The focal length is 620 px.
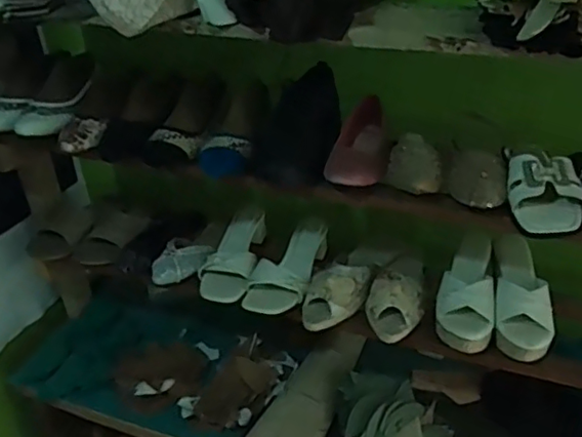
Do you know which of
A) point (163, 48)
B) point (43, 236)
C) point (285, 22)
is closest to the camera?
point (285, 22)

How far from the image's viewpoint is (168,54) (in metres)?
1.094

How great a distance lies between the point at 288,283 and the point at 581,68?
1.997ft

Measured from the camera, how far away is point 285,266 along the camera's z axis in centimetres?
106.6

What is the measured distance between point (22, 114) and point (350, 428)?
0.750m

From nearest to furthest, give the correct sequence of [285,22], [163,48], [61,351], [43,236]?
1. [285,22]
2. [163,48]
3. [43,236]
4. [61,351]

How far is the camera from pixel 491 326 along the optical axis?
901 mm

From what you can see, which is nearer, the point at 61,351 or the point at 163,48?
the point at 163,48

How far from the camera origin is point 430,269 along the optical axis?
3.532 ft

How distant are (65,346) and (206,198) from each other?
474 millimetres

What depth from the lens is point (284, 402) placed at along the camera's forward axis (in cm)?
109.3

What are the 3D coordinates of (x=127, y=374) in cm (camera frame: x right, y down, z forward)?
(-32.1, 30.7, 121.2)

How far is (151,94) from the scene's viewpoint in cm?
108.2

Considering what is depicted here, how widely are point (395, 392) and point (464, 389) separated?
172mm

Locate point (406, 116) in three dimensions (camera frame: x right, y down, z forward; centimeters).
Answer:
(20.6, -18.2, 110.3)

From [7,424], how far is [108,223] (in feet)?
1.633

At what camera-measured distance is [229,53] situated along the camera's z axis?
1.063 metres

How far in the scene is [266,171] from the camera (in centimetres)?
83.4

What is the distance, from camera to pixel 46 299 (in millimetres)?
1404

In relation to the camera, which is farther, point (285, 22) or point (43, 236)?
point (43, 236)

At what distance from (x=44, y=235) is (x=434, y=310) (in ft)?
2.487

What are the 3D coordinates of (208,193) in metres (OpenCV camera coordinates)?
(-0.175, -0.053, 1.307)
